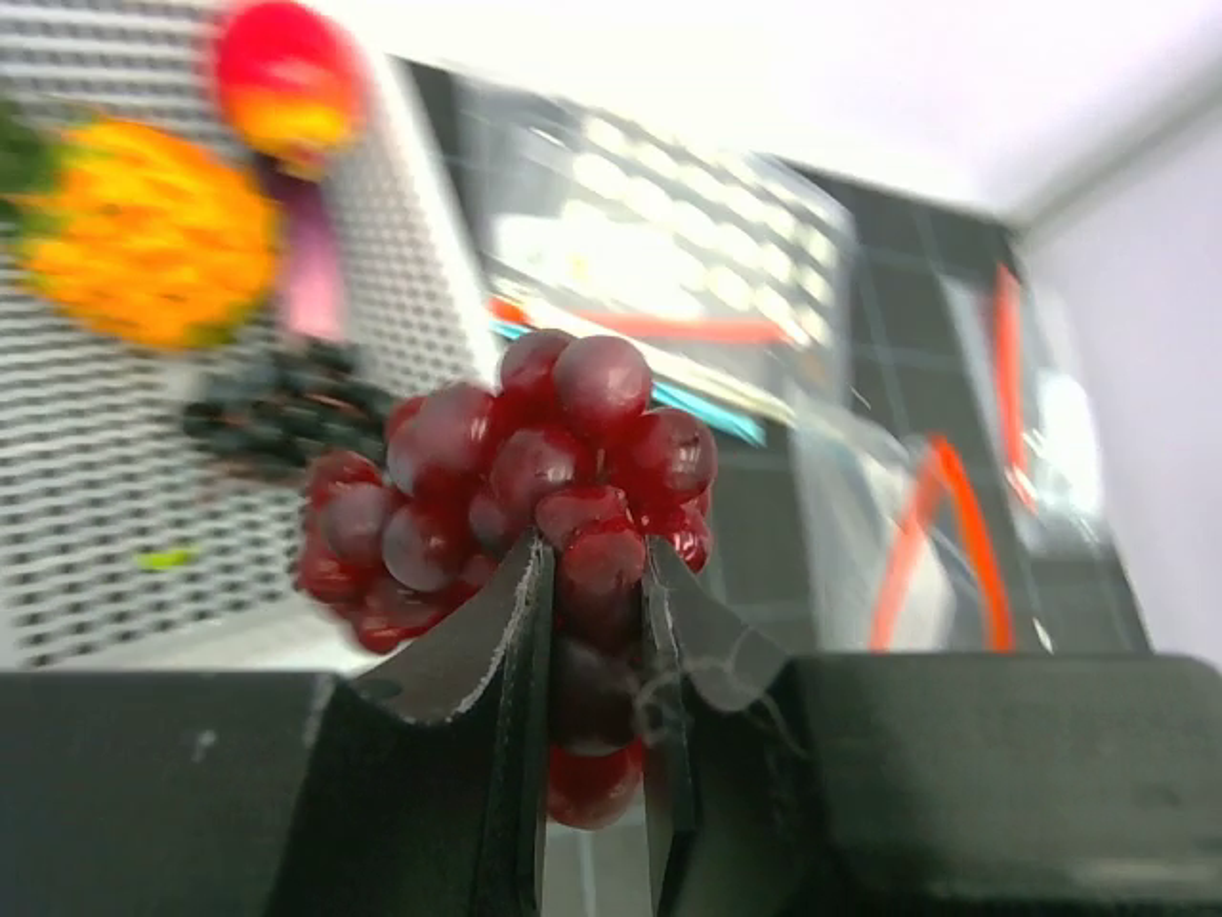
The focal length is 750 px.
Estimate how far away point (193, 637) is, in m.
0.35
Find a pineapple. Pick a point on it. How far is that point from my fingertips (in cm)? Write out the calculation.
Where the fingertips would meet: at (596, 554), depth ~ 14.9 cm
Pineapple: at (142, 234), depth ~ 30.9 cm
Ahead = object depth - fingertip depth = 30.9 - 14.9 = 16.0 cm
Right of the fingertips ~ -19.3 cm
Down from the fingertips ~ -11.3 cm
Straight-line distance = sqrt(ahead**2 + right**2 + down**2) = sqrt(16.0**2 + (-19.3)**2 + (-11.3)**2) = 27.5 cm
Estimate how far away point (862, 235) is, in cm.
69.1
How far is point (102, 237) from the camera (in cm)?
30.3
